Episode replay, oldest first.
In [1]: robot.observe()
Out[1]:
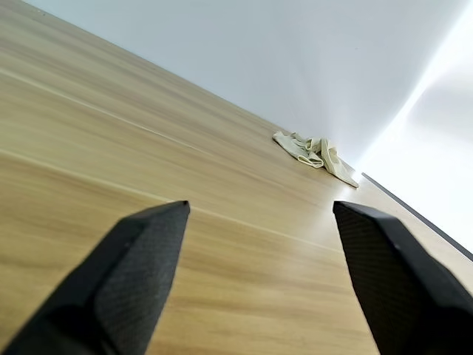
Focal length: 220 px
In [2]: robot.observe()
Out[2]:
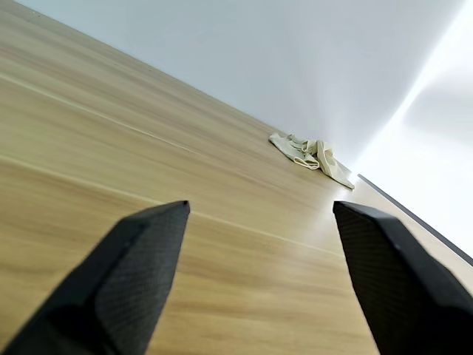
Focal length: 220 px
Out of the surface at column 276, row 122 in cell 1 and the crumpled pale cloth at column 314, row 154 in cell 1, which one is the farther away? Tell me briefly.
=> The surface at column 276, row 122 in cell 1 is more distant.
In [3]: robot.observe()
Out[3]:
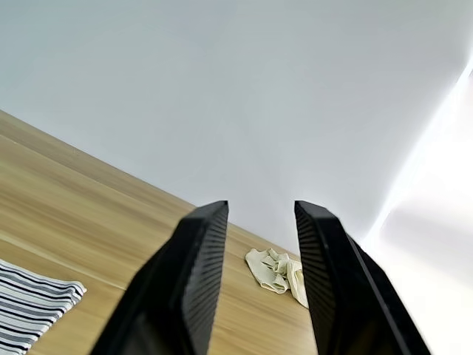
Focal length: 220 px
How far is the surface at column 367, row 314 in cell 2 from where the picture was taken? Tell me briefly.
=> Roughly 7.3 centimeters.
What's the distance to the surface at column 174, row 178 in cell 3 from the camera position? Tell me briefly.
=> 70.7 centimeters.
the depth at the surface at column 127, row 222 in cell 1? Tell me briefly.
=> It's about 6.6 centimeters away.
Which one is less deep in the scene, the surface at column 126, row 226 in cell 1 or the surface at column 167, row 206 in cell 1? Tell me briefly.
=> The surface at column 126, row 226 in cell 1 sits closer.
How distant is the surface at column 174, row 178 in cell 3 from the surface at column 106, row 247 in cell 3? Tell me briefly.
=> Roughly 35.5 centimeters.
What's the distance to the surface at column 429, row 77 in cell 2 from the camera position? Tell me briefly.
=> The surface at column 429, row 77 in cell 2 sits about 77.4 centimeters away.
